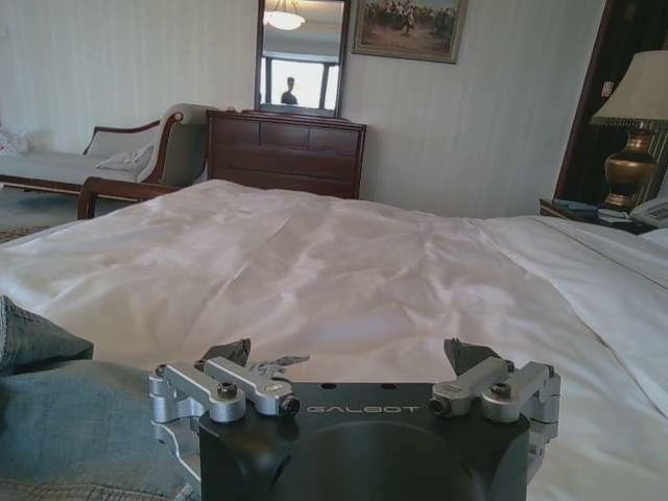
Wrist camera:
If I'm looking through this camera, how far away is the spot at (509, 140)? 3.24 m.
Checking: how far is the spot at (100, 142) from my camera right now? 3.48 m.
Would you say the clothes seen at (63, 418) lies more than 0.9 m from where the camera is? No.
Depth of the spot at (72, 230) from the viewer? 0.88 m.
